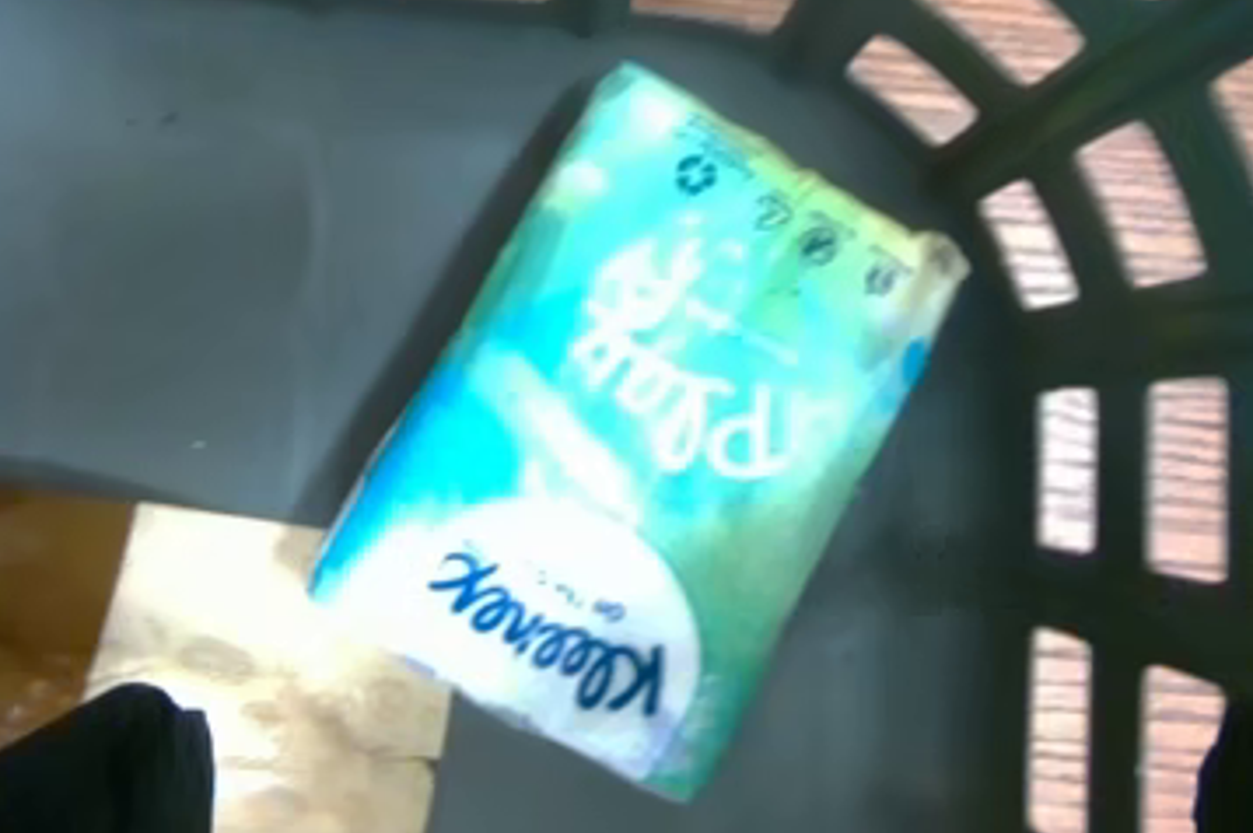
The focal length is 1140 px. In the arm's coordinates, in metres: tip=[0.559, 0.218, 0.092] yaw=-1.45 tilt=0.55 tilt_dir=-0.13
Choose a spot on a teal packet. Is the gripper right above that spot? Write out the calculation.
Teal packet: at (582, 537)
Spot straight below the gripper: (632, 667)
Error right in the picture ≈ -0.006 m
Error up in the picture ≈ 0.015 m
Picture right, in the arm's axes = (cos(yaw), sin(yaw)) = (cos(-1.45), sin(-1.45)) = (0.121, -0.993)
Picture up, in the arm's axes = (-sin(yaw), cos(yaw)) = (0.993, 0.121)
Move = error right · picture right + error up · picture up = -0.006 · (0.121, -0.993) + 0.015 · (0.993, 0.121) = (0.014, 0.008) m
New position = tip + move = (0.559, 0.218) + (0.014, 0.008) = (0.573, 0.226) m
Distance to move = √(0.014² + 0.008²) = 0.016 m
Lined up (within 0.02 m)? 0.016 < 0.02, so yes
